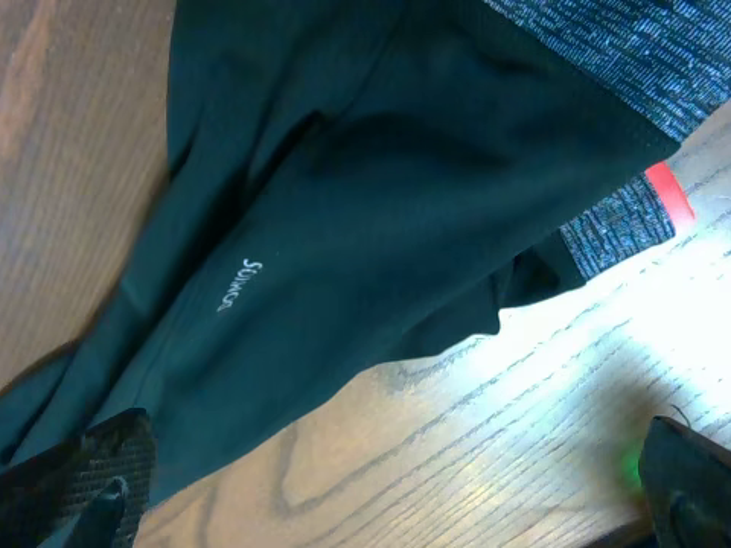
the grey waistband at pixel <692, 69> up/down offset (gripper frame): up: 6.6 cm
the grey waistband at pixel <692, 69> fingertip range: 11.6 cm
